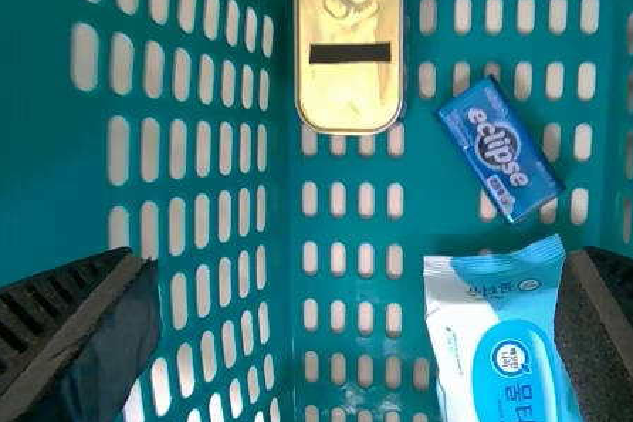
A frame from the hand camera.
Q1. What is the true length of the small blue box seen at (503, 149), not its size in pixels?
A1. ~7.5 cm

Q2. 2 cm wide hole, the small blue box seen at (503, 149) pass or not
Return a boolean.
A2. False

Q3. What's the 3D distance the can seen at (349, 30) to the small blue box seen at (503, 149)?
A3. ~10.3 cm

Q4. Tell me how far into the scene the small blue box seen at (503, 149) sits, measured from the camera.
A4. ~30.5 cm

